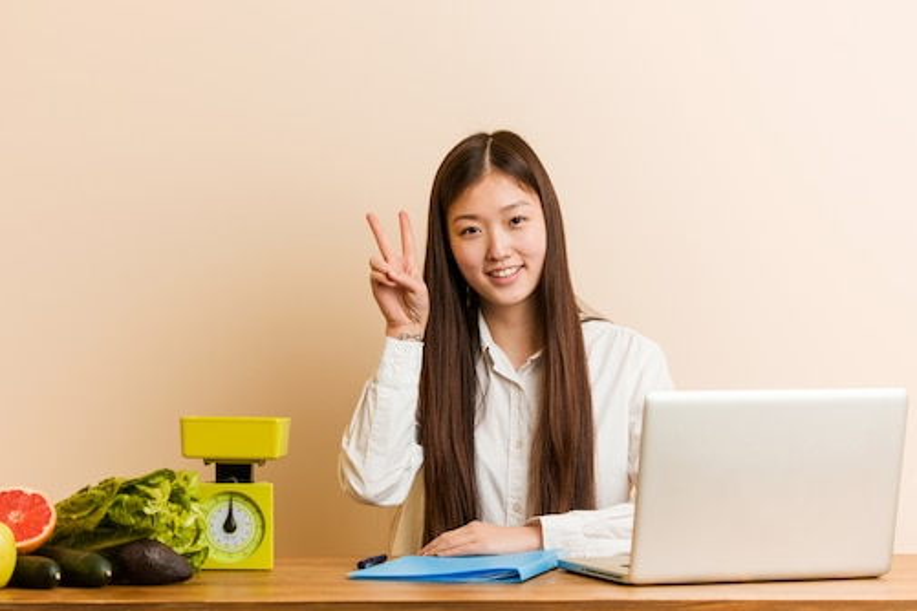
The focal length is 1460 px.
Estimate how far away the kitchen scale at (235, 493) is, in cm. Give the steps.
Opposite edges: (234, 415), (235, 570)
Physical size ≈ 25.6 cm
Size in the image = √((235 - 234)² + (570 - 415)²) = 155 px
Depth = focal length × physical size / size in the image = 1460 × 25.6 / 155 = 241.1 cm
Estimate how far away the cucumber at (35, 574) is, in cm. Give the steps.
Opposite edges: (11, 575), (61, 575)
Physical size ≈ 7.1 cm
Size in the image = 61 - 11 = 50 px
Depth = focal length × physical size / size in the image = 1460 × 7.1 / 50 = 207.3 cm
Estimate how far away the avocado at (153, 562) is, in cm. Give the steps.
Opposite edges: (113, 566), (194, 566)
Physical size ≈ 11.8 cm
Size in the image = 194 - 113 = 81 px
Depth = focal length × physical size / size in the image = 1460 × 11.8 / 81 = 212.7 cm
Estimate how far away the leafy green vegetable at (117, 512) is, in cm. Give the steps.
Opposite edges: (55, 505), (206, 527)
Physical size ≈ 23.4 cm
Size in the image = √((206 - 55)² + (527 - 505)²) = 153 px
Depth = focal length × physical size / size in the image = 1460 × 23.4 / 153 = 223.3 cm
